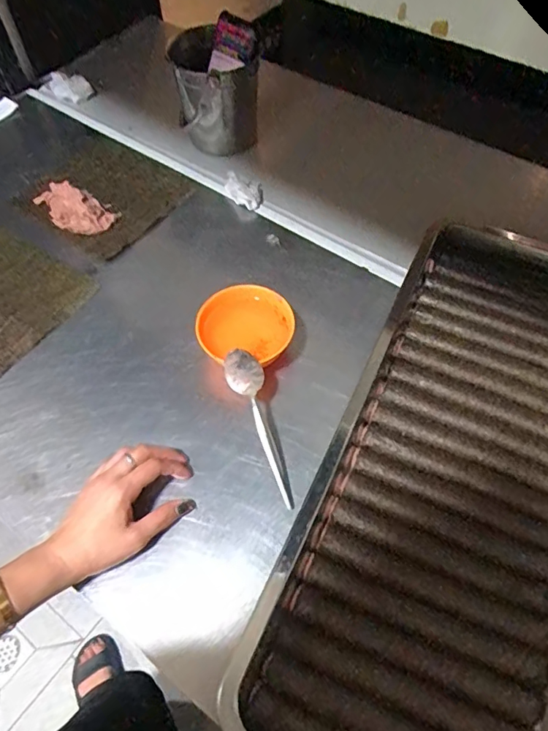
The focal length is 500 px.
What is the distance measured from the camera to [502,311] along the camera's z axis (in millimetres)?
576

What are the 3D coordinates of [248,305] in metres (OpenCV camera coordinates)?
(-0.029, -0.066, 0.553)

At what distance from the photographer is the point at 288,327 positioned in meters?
0.57

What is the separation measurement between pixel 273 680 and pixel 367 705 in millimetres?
73

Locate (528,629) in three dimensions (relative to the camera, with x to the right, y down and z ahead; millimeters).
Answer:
(206, 214, 407)

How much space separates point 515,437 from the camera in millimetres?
496

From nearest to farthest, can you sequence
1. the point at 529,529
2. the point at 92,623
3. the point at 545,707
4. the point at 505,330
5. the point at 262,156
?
the point at 545,707
the point at 529,529
the point at 505,330
the point at 262,156
the point at 92,623

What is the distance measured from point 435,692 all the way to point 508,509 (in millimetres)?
167

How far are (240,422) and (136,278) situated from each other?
0.859ft

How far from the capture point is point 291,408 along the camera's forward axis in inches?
21.70

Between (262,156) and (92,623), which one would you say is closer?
(262,156)

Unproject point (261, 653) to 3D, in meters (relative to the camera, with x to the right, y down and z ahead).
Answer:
(-0.009, 0.227, 0.396)

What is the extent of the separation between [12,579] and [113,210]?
19.09 inches

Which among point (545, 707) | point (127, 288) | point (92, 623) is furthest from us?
point (92, 623)

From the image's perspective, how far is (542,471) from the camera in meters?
0.48

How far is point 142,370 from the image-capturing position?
589 mm

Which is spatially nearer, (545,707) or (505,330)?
(545,707)

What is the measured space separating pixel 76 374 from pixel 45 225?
0.25m

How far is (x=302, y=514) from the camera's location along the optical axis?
0.44m

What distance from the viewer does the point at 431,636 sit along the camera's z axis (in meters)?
0.41

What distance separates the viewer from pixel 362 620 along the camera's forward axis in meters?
0.41

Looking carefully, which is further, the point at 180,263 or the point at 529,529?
the point at 180,263

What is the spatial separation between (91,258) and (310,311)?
29.6cm
